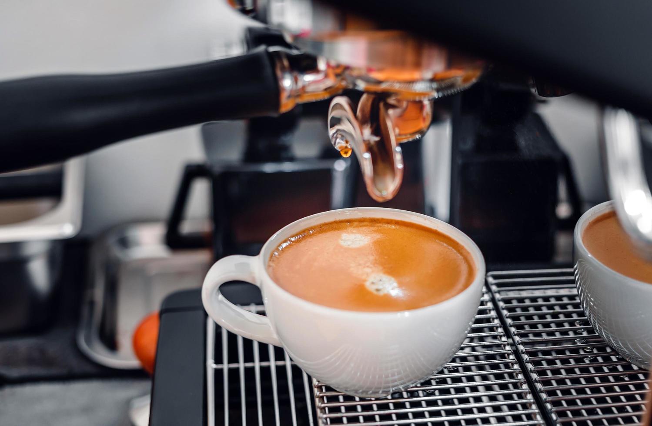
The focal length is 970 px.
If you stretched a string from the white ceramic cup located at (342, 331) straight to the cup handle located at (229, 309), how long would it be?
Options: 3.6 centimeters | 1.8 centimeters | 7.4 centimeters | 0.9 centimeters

7.4 centimeters

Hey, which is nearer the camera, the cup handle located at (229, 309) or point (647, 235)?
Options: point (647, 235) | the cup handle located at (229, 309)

point (647, 235)

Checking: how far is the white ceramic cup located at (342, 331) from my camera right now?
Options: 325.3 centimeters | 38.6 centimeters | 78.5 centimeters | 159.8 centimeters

38.6 centimeters

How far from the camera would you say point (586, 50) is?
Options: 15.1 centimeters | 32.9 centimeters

32.9 centimeters

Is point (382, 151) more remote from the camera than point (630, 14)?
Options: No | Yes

Yes

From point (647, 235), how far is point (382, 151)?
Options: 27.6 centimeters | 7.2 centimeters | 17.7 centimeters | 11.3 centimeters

11.3 centimeters

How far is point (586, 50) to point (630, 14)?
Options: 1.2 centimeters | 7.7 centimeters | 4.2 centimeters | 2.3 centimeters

2.3 centimeters

